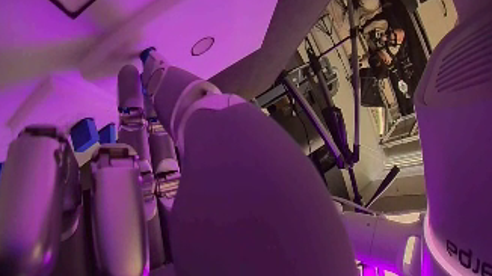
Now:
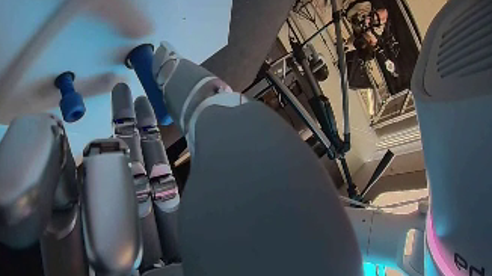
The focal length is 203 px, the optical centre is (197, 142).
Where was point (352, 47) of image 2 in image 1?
[366, 64]
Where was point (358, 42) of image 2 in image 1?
[373, 60]
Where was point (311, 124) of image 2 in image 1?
[323, 133]
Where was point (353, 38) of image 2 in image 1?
[368, 55]
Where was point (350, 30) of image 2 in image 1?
[366, 47]
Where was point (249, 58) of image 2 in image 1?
[273, 63]
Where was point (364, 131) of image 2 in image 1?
[372, 150]
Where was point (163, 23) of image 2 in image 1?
[224, 23]
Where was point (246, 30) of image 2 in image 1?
[277, 38]
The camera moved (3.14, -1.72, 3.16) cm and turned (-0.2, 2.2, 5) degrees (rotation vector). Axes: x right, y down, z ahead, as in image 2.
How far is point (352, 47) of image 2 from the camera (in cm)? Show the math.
In image 1: (366, 64)
Lens distortion: too large to triangulate
Depth ≈ 216.3 cm
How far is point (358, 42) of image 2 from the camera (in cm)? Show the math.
In image 1: (373, 60)
Lens distortion: too large to triangulate
Depth ≈ 204.1 cm
